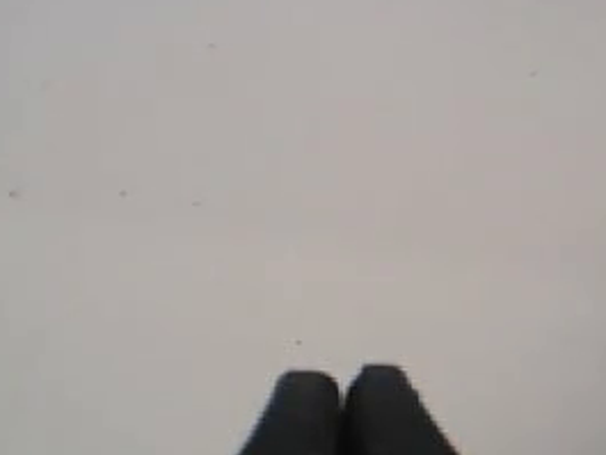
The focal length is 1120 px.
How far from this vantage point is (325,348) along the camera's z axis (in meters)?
0.40

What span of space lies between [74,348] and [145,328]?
0.03m

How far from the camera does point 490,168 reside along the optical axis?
1.636ft

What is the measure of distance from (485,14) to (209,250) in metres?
0.27

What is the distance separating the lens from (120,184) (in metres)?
0.47

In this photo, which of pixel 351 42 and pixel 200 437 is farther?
pixel 351 42

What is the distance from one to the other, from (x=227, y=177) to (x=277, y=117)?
5.6cm

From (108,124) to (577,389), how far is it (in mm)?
238

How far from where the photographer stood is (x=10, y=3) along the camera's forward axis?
593 millimetres

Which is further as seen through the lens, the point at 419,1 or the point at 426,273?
the point at 419,1

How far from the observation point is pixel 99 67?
54.4 cm

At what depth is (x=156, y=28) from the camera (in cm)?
58.3

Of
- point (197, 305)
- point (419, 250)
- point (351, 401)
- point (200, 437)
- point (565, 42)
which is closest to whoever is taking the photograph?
point (351, 401)

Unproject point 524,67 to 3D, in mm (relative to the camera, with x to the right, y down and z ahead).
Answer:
(115, -83, 579)

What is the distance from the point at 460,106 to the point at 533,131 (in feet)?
0.12

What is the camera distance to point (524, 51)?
594 mm

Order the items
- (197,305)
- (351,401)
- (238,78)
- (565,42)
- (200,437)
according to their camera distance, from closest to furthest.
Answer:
1. (351,401)
2. (200,437)
3. (197,305)
4. (238,78)
5. (565,42)

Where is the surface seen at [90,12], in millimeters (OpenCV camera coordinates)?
(-111, -113, 591)

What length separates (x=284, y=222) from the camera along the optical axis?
0.45 m

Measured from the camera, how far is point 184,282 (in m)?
0.42

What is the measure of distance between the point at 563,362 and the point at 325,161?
0.15m

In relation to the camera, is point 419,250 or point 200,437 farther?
point 419,250

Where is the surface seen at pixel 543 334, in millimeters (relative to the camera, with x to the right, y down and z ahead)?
(87, 39, 408)
